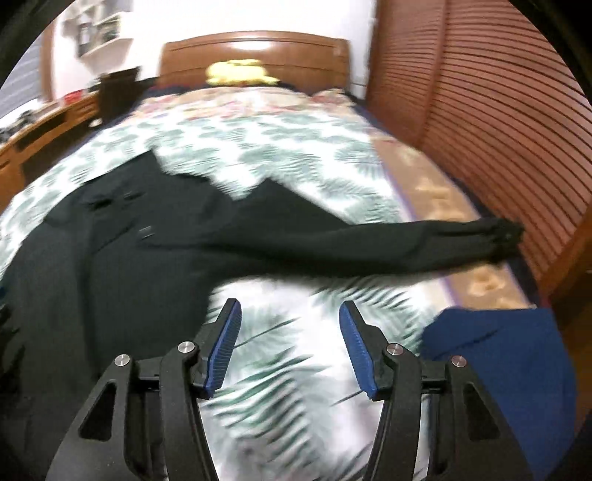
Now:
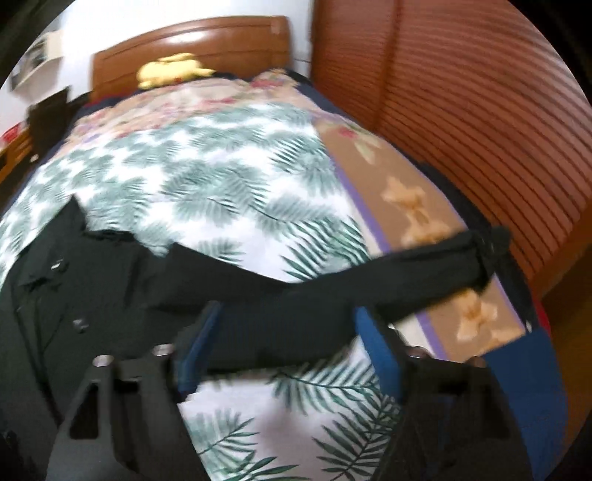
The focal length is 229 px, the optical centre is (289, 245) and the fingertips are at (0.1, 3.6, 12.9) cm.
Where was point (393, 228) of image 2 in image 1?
[421, 208]
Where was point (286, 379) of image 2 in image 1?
[332, 290]
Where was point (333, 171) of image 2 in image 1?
[379, 165]
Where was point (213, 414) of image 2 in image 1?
[264, 308]
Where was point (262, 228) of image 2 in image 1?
[321, 193]
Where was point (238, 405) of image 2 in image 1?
[288, 304]
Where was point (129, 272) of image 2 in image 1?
[206, 202]
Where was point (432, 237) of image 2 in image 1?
[451, 219]
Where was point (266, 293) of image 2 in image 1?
[326, 228]
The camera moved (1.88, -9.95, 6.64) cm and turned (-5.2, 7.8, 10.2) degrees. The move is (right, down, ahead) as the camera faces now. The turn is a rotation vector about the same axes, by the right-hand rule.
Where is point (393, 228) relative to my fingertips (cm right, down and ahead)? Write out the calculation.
Match in image 1: (421, 208)
Lens distortion: too large to triangulate
Depth by eye ≈ 26.6 cm
Right of the camera ≈ 13.0 cm
Down from the camera ≈ -2.2 cm
From the fingertips = (right, down, depth) − fingertips = (13.0, -2.2, 26.6) − (0.1, 3.6, 12.9) = (12.9, -5.8, 13.7) cm
If I closed now, would that point be between the fingertips? no
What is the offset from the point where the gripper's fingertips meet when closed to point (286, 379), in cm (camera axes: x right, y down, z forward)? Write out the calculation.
Match in image 1: (332, 290)
Lens distortion: too large to triangulate
Depth by eye ≈ 18.4 cm
Right of the camera ≈ -0.3 cm
Down from the camera ≈ 12.3 cm
From the fingertips = (right, down, depth) − fingertips = (-0.3, 12.3, 18.4) − (0.1, 3.6, 12.9) = (-0.4, 8.7, 5.5) cm
If I closed now, would that point be between the fingertips? no
